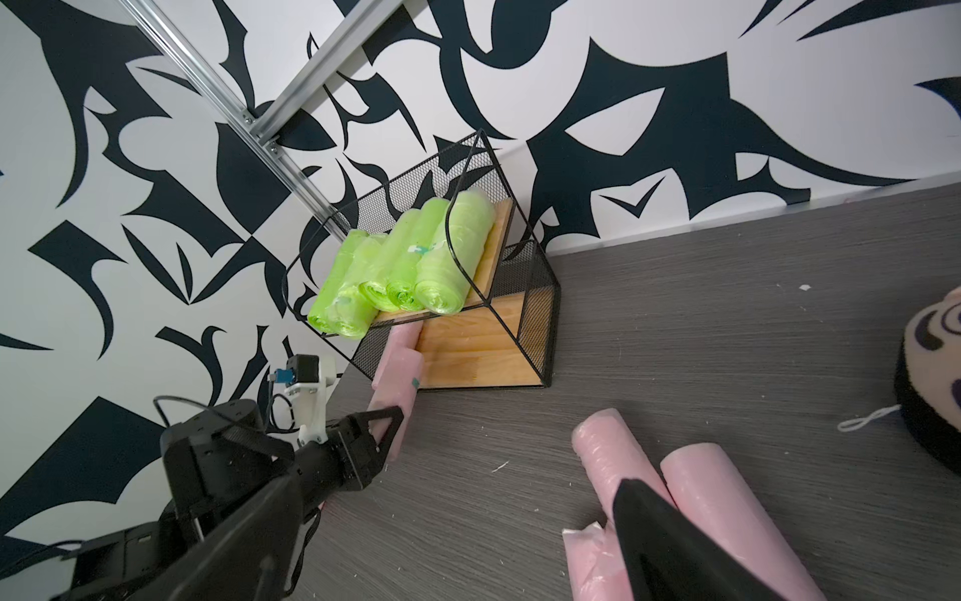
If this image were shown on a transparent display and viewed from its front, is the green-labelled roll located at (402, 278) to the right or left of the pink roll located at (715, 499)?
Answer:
Left.
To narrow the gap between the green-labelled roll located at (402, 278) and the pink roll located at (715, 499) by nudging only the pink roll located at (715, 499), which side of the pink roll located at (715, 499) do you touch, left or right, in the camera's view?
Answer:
Right.
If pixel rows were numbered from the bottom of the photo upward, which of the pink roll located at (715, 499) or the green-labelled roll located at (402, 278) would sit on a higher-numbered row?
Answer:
The green-labelled roll.
